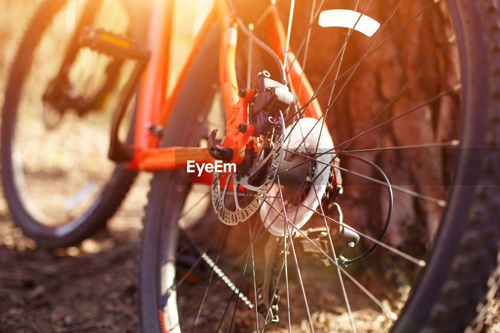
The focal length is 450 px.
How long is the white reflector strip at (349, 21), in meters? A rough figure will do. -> about 0.07 m
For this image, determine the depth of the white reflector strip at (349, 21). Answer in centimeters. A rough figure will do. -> about 54 cm
